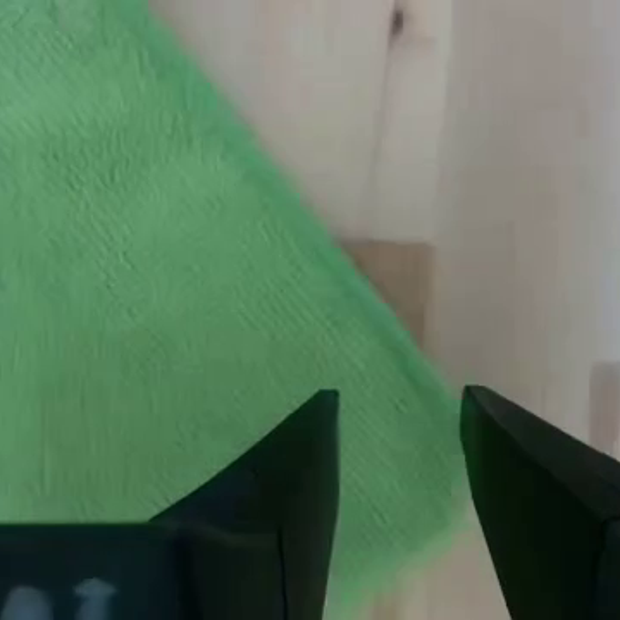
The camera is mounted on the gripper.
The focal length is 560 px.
(1) gripper has to go right for the green towel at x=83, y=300?
Solution: Nope
(2) What's the along-axis gap between the gripper tips and the green towel?
Solution: 19 millimetres
(3) How much do I need to move up or down, in my own frame, to center the gripper on the green towel?
Solution: 17 millimetres up
